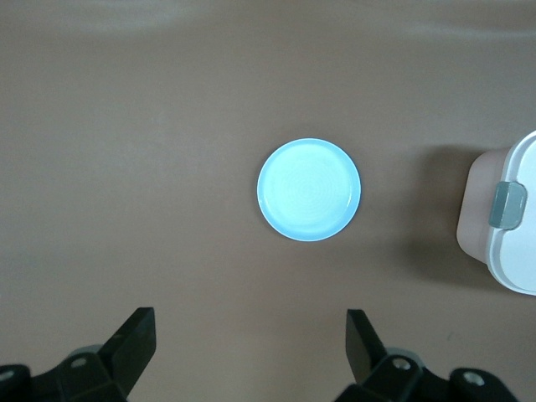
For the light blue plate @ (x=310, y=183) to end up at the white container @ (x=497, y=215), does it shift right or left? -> Right
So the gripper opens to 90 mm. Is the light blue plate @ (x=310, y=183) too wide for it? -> Yes
